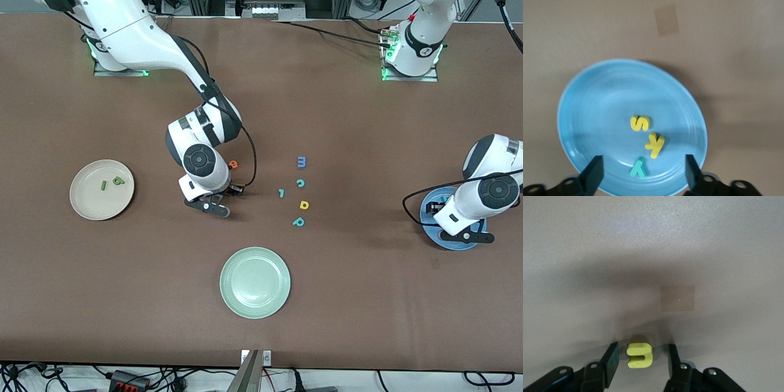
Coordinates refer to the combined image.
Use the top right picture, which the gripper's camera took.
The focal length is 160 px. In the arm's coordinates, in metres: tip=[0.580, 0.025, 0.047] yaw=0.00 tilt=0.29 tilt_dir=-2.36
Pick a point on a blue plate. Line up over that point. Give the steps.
Blue plate: pixel (596, 102)
Going straight down, the gripper lands at: (654, 137)
Error right in the picture ≈ -0.079 m
Error up in the picture ≈ 0.043 m
Picture right, in the arm's axes = (cos(yaw), sin(yaw)) = (cos(0.00), sin(0.00)) = (1.000, 0.000)
Picture up, in the arm's axes = (-sin(yaw), cos(yaw)) = (0.000, 1.000)
Move = error right * picture right + error up * picture up = -0.079 * (1.000, 0.000) + 0.043 * (0.000, 1.000) = (-0.079, 0.043) m
New position = tip + move = (0.580, 0.025) + (-0.079, 0.043) = (0.501, 0.068) m
Distance to move = sqrt((-0.079)^2 + 0.043^2) = 0.090 m
Lined up already (within 0.02 m)? 0.090 >= 0.02, so no
